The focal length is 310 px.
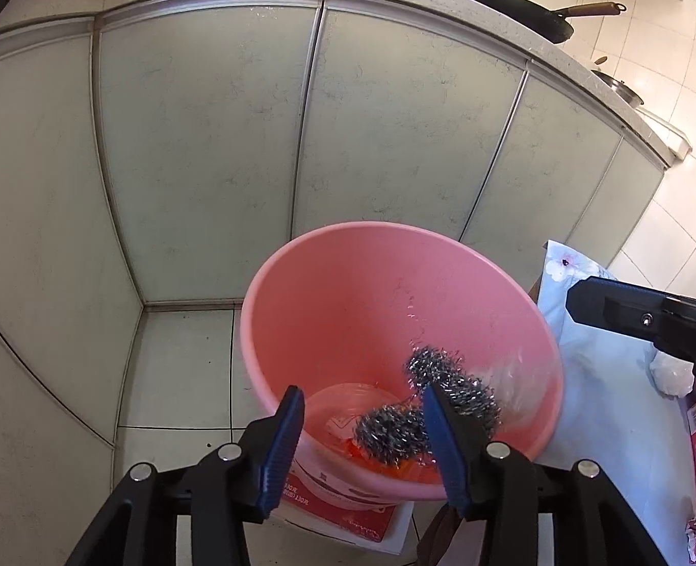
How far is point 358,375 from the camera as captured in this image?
39.0 centimetres

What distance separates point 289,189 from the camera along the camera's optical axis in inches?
22.40

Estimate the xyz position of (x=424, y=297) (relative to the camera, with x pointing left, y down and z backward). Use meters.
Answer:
(-0.077, 0.014, -0.309)

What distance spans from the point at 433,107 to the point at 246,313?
510 mm

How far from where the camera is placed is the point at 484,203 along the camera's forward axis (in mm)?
664

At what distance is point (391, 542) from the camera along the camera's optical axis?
278 millimetres

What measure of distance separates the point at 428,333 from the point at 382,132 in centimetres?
38.2

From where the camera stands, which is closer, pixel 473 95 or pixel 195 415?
pixel 473 95

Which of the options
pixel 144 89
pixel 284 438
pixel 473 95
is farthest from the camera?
pixel 473 95

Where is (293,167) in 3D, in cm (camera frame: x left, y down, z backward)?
(10.0, -21.0, -54.0)

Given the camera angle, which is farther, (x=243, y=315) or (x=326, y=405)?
(x=326, y=405)

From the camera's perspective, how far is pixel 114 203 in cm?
48.6

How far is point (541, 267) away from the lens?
2.821 ft

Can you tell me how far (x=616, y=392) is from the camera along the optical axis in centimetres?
18.7

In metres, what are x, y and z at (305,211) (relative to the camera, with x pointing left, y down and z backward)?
(0.084, -0.143, -0.610)

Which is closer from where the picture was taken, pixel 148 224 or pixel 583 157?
pixel 148 224

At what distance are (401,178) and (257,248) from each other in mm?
329

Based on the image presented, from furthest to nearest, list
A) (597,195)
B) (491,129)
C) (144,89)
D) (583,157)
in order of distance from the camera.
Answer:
(597,195)
(583,157)
(491,129)
(144,89)

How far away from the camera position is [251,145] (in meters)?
0.49

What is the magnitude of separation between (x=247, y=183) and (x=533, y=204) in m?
0.67

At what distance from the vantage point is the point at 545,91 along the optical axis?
1.540 ft

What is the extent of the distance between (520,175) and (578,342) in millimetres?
539

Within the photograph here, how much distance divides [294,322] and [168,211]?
44.7 cm
